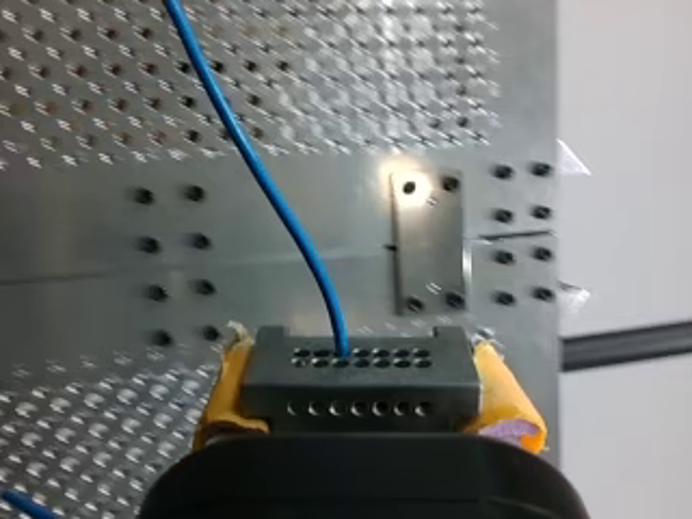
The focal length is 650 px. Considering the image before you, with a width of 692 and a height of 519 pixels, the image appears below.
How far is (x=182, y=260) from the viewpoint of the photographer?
41.3cm

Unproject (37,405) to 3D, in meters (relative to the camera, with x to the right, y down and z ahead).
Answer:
(-0.192, 0.091, 0.406)

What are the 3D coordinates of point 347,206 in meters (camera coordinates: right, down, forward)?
(0.001, -0.035, 0.434)

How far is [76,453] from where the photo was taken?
0.416 meters

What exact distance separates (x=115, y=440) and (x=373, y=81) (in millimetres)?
287

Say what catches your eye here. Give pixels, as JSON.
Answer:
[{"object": "cable", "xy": [258, 171]}, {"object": "black connector", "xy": [360, 379]}]

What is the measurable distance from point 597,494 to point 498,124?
1.081 feet

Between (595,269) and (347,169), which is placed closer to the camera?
(347,169)

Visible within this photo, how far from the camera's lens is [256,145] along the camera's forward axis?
413 millimetres

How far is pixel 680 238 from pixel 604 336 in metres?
0.098

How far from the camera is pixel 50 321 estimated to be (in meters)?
0.400

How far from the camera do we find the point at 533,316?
47.6 centimetres

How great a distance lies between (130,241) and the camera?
0.404m

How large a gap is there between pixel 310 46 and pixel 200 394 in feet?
0.772

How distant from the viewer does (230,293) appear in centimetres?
42.4

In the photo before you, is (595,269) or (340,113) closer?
(340,113)

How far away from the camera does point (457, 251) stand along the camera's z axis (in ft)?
1.483

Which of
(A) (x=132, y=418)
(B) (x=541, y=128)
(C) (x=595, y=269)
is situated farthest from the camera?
(C) (x=595, y=269)
